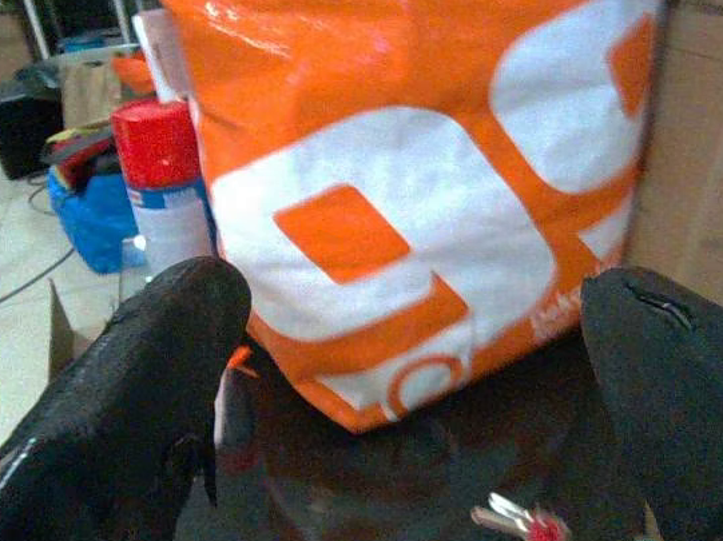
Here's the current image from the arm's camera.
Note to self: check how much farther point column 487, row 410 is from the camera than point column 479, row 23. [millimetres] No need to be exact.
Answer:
128
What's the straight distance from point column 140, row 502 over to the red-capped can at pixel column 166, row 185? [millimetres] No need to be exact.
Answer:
353
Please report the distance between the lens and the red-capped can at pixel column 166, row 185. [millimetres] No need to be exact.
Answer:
387
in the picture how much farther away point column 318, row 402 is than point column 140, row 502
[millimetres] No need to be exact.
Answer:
300
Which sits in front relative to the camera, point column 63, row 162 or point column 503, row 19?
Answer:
point column 503, row 19
